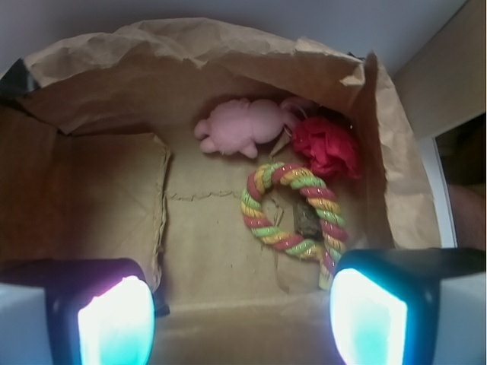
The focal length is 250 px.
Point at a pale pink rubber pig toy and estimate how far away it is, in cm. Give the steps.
Pixel: (241, 127)
Endpoints: (194, 130), (293, 127)
Apparent size = √((293 - 194)² + (130 - 127)²) = 99 px
Real size ≈ 9.0 cm
Depth = focal length · real size / apparent size = 250 · 9.0 / 99 = 22.7 cm
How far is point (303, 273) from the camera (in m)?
0.227
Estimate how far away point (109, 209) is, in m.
0.229
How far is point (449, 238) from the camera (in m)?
0.236
